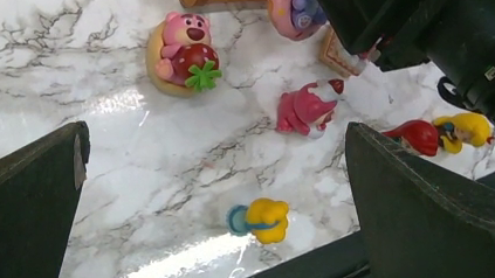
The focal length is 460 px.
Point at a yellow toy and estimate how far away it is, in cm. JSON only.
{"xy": [261, 217], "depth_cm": 31.9}
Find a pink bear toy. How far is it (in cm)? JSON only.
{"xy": [186, 29], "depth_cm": 33.6}
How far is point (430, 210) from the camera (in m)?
0.085
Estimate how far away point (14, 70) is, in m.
0.307
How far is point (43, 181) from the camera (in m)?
0.117
